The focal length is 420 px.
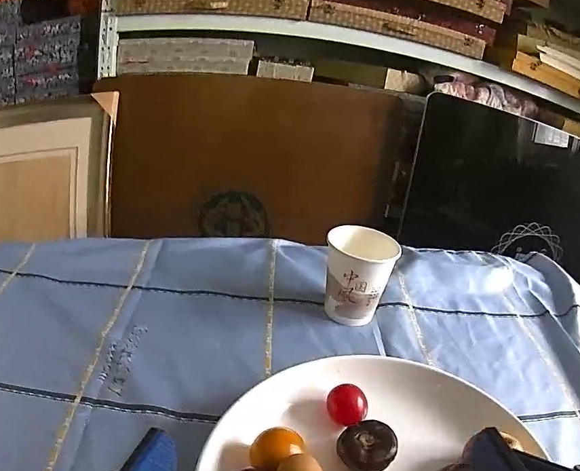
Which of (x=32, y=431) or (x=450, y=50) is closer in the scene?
(x=32, y=431)

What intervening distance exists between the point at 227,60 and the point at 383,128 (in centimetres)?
49.4

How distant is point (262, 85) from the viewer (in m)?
1.127

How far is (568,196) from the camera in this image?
116.7cm

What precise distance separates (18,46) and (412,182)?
132.6cm

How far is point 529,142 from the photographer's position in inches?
43.69

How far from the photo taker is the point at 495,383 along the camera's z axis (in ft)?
1.166

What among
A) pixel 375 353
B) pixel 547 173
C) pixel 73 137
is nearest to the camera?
pixel 375 353

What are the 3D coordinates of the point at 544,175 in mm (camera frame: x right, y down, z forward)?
(792, -229, 1146)

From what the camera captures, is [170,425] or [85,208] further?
[85,208]

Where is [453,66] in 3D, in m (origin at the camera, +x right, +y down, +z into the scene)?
(0.476, -0.537, 1.138)

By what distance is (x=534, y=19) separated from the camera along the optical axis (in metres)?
1.223

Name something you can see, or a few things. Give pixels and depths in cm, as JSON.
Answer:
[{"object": "white plate", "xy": [429, 400], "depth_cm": 30.3}, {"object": "white paper cup", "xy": [361, 275], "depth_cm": 38.2}]

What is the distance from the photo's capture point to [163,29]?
1.079 metres

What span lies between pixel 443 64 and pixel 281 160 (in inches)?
22.52

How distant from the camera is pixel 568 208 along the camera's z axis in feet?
3.879

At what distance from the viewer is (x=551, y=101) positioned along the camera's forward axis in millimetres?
1167

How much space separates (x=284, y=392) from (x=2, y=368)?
25.9cm
